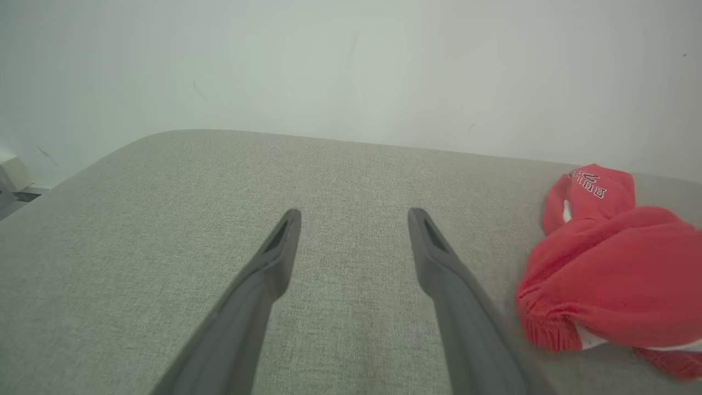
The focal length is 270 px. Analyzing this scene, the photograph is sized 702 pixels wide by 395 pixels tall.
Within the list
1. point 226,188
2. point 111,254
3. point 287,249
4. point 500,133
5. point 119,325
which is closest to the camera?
point 287,249

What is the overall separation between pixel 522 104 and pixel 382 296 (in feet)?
1.836

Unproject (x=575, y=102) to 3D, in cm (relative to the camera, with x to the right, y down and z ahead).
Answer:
(46.4, -22.3, 53.0)

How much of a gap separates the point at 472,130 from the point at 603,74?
10.44 inches

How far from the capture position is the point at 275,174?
0.306m

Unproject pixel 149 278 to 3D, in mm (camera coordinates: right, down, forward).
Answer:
(-146, 51, 187)

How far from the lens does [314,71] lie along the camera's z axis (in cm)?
52.2

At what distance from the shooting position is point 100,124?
59.2cm

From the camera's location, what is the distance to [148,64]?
52.0cm

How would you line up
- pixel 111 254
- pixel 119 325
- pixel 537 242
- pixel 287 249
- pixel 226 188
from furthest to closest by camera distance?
pixel 226 188 > pixel 537 242 > pixel 111 254 > pixel 119 325 > pixel 287 249

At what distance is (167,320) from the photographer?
0.165 meters

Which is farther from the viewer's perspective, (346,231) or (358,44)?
(358,44)

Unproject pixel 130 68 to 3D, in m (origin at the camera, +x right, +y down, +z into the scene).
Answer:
(-0.459, -0.292, 0.524)

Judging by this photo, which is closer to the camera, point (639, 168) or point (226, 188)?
point (226, 188)

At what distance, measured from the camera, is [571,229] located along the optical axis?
20.8 centimetres

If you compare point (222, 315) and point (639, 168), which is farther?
point (639, 168)

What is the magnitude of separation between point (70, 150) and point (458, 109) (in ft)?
3.086

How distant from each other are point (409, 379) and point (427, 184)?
0.211 metres

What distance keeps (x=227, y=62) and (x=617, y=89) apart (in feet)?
2.600

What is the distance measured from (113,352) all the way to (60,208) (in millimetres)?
198

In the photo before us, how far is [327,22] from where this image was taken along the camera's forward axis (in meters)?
0.475

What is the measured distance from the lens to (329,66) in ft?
1.690

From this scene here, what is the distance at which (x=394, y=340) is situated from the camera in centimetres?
16.5
